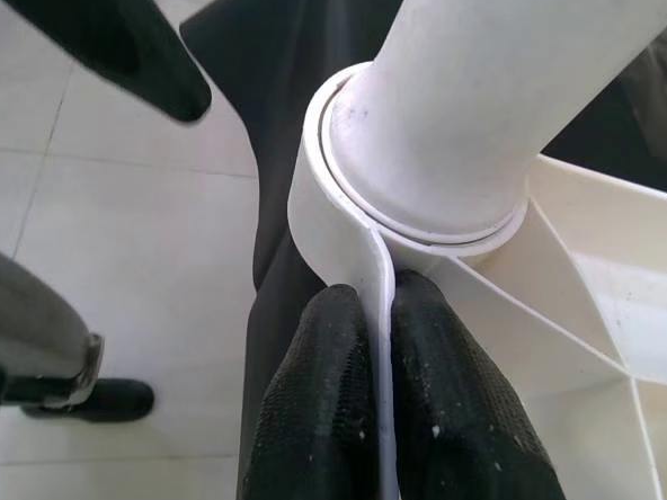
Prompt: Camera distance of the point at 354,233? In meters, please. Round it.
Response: 0.09 meters

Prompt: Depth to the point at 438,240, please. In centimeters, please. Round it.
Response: 10 centimeters

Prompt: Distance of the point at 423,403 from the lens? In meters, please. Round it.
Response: 0.06 meters

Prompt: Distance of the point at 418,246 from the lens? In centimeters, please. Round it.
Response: 9 centimeters

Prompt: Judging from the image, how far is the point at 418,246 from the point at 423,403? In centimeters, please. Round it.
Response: 4 centimeters

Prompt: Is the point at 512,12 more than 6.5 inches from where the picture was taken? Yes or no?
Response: No

